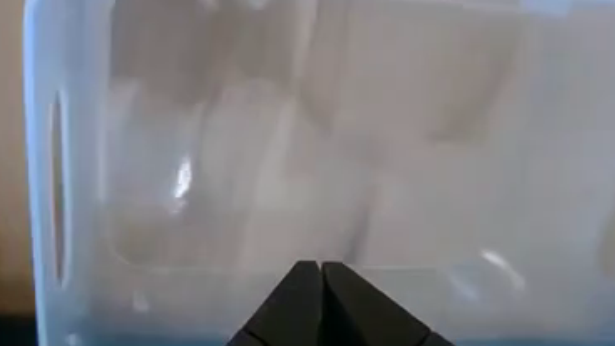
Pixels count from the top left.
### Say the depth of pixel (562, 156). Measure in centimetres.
26.0 centimetres.

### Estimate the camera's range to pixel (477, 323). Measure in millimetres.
286 millimetres.

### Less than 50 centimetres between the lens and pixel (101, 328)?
Yes.

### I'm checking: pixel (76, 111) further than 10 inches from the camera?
No.

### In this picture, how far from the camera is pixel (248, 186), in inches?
8.6 inches.

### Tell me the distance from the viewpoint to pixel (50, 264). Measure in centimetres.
20.7 centimetres.

